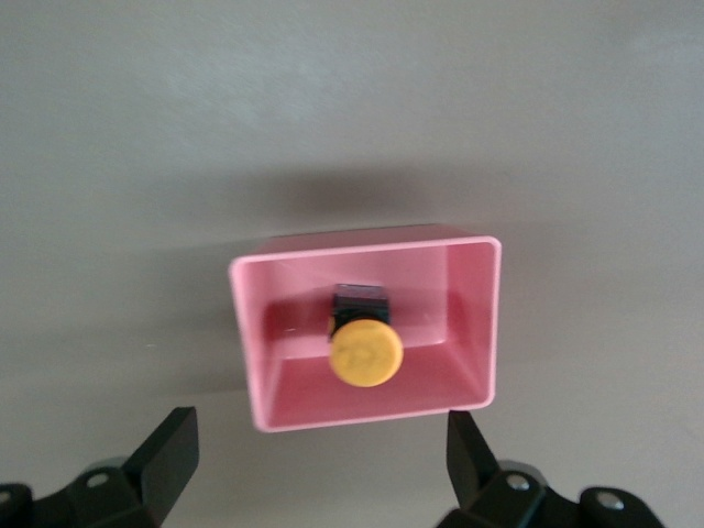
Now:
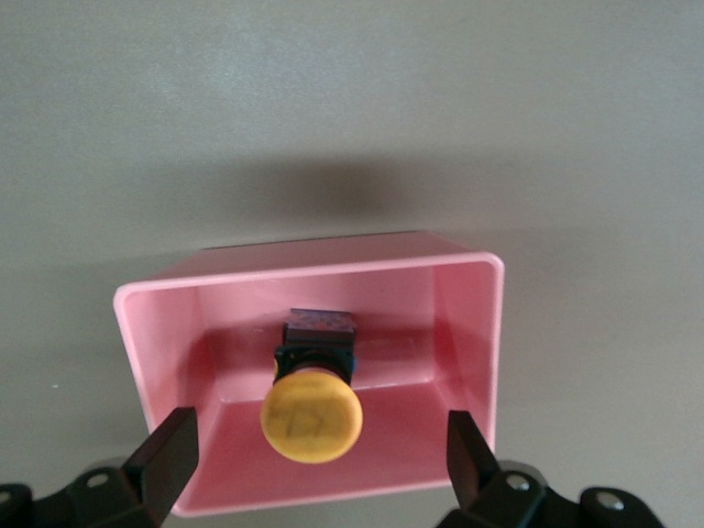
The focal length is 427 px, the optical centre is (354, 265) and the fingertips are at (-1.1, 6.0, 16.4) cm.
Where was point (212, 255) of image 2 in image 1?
[283, 240]
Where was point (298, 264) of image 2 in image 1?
[347, 245]
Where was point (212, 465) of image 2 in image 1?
[282, 399]
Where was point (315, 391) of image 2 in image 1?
[370, 332]
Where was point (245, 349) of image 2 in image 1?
[301, 317]
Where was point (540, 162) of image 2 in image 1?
[529, 171]
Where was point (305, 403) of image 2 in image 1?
[363, 340]
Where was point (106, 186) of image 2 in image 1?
[201, 189]
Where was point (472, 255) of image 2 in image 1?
[477, 238]
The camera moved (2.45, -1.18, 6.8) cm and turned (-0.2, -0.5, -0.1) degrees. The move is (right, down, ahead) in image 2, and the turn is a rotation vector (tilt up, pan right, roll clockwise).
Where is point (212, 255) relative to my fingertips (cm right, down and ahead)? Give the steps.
Match in image 1: (283, 240)
Lens distortion: small
Corrected for the turn = (283, 240) rotated by (0.2, 0.5, 0.1) degrees = (287, 238)
Parallax in x = 287 - 212 = 75 px
Pixels from centre = 287 - 354 = -67 px
Depth = (focal length * move right - pixels from centre * move ahead) / parallax = (427 * 2.45 - (-67) * 6.8) / 75 = (1046.15 - (-455.6)) / 75 = 1501.75 / 75 = 20.0 cm
Right of the camera = (x - centre x) * depth / focal length = (212 - 354) * 20.0 / 427 = -6.7 cm
Down from the camera = (y - centre y) * depth / focal length = (255 - 265) * 20.0 / 427 = -0.5 cm
From the fingertips = (right, down, depth) - fingertips = (-6.7, -0.5, 20.0) - (-1.1, 6.0, 16.4) = (-5.6, -6.5, 3.6) cm
If I closed now, would that point be between the fingertips? no
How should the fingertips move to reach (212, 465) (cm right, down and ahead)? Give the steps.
Match in image 1: (282, 399)
Lens distortion: small
Corrected for the turn = (282, 399) rotated by (0.2, 0.5, 0.1) degrees = (286, 397)
Parallax in x = 286 - 212 = 74 px
Pixels from centre = 286 - 354 = -68 px
Depth = (focal length * move right - pixels from centre * move ahead) / parallax = (427 * 2.45 - (-68) * 6.8) / 74 = (1046.15 - (-462.4)) / 74 = 1508.55 / 74 = 20.4 cm
Right of the camera = (x - centre x) * depth / focal length = (212 - 354) * 20.4 / 427 = -6.8 cm
Down from the camera = (y - centre y) * depth / focal length = (465 - 265) * 20.4 / 427 = 9.6 cm
From the fingertips = (right, down, depth) - fingertips = (-6.8, 9.6, 20.4) - (-1.1, 6.0, 16.4) = (-5.7, 3.6, 4.0) cm
If I closed now, would that point be between the fingertips? no
